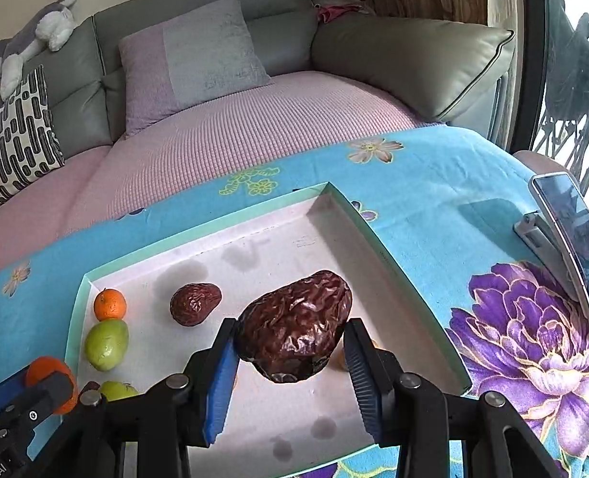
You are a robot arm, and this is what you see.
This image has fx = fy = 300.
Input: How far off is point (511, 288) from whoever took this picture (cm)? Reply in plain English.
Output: Point (511, 288) lies at roughly 19.0 cm from the camera.
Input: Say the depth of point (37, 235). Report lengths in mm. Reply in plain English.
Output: The distance from the camera to point (37, 235) is 434 mm.
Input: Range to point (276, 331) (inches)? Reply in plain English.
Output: The estimated depth of point (276, 331) from the camera is 3.8 in.
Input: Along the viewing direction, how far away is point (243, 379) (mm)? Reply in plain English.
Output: Point (243, 379) sits 186 mm from the camera.
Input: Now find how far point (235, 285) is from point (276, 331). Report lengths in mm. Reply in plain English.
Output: In the real scene, point (276, 331) and point (235, 285) are separated by 158 mm, point to point.
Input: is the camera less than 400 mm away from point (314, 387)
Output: Yes
